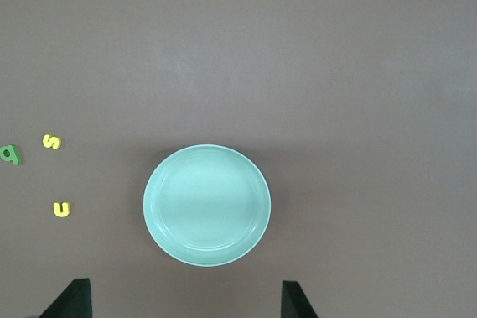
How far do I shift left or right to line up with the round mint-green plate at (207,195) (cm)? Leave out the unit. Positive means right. 0.9
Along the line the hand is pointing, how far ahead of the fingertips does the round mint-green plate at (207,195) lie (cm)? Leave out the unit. 35.6
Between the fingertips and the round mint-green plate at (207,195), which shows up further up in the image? the round mint-green plate at (207,195)
